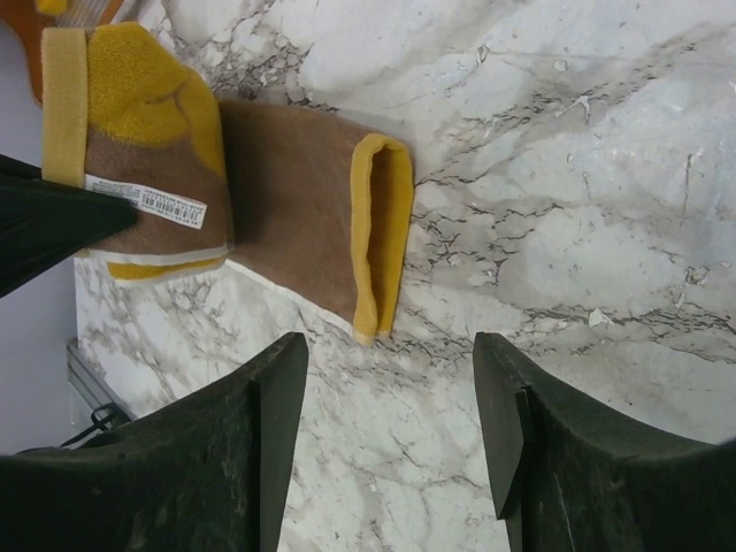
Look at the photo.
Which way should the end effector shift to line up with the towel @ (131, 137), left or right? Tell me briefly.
In this image, the towel @ (131, 137) sits on the gripper's left.
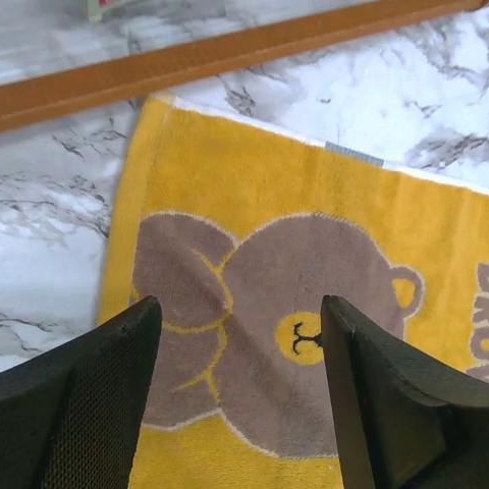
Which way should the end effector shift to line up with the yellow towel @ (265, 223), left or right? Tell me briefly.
In this image, the yellow towel @ (265, 223) sits on the gripper's right.
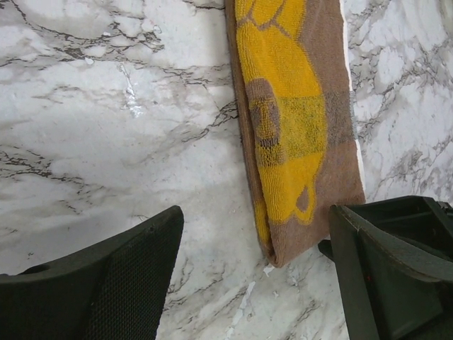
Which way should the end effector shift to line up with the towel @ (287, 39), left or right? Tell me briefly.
In this image, the towel @ (287, 39) sits on the gripper's right.
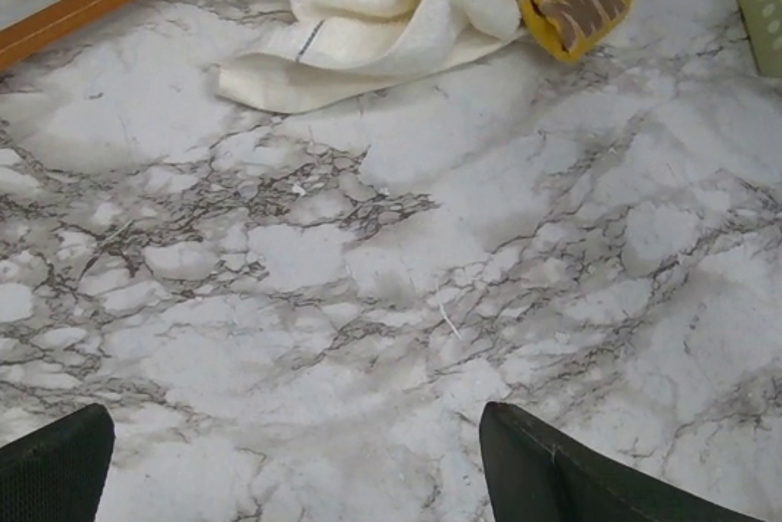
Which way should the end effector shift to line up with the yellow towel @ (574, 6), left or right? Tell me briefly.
In this image, the yellow towel @ (574, 6) sits on the gripper's right.
